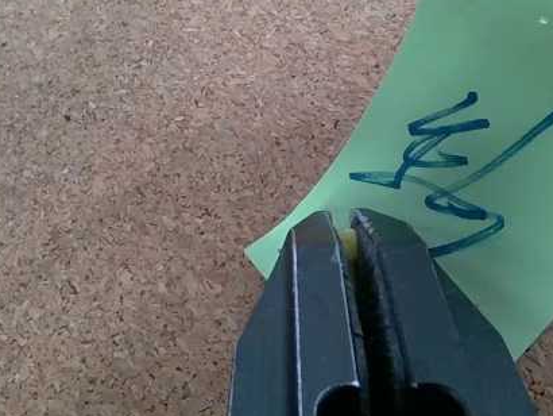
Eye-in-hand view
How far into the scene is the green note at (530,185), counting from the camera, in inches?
3.8 inches.
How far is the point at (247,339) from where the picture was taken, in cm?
It's about 6.8 centimeters away.
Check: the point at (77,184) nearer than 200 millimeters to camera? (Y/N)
Y
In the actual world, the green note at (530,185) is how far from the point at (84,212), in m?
~0.095 meters
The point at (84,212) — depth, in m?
The camera is 0.122 meters from the point at (84,212).
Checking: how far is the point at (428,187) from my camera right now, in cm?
I'd say 10.7 centimeters.
